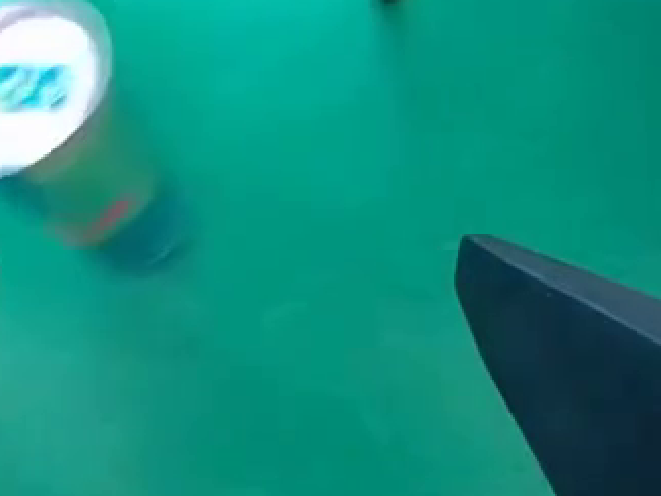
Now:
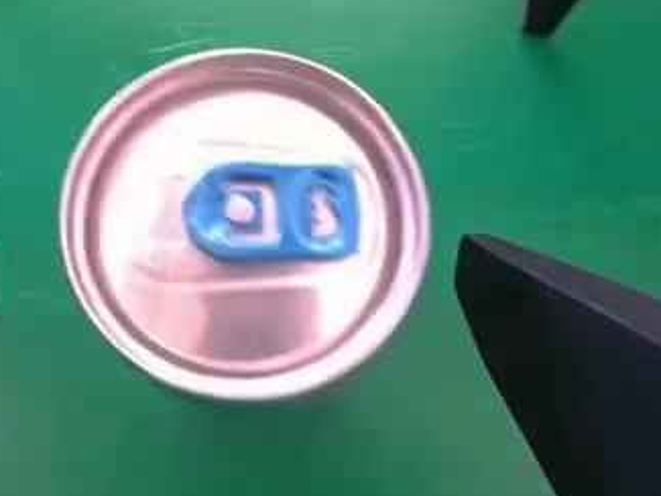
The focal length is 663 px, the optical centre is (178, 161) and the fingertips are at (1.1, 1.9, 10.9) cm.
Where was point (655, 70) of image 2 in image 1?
[478, 30]
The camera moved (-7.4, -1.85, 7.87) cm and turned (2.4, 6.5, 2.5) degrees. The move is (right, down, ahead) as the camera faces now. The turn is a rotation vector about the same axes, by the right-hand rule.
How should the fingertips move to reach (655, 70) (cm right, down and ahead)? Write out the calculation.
Match in image 1: (478, 30)
Lens distortion: small
With the camera's turn undone = (478, 30) rotated by (-2.4, -6.5, -2.5) degrees = (385, 53)
Parallax in x = 385 - 655 = -270 px
Pixels from centre = 385 - 178 = 207 px
Depth = (focal length × move right - pixels from centre × move ahead) / parallax = (663 × (-7.4) - 207 × 7.87) / (-270) = (-4906.2 - 1629.09) / (-270) = -6535.29 / (-270) = 24.2 cm
Right of the camera ≈ 17.7 cm
Down from the camera ≈ -3.4 cm
From the fingertips = (right, down, depth) - fingertips = (17.7, -3.4, 24.2) - (1.1, 1.9, 10.9) = (16.6, -5.3, 13.3) cm
Between the fingers? no
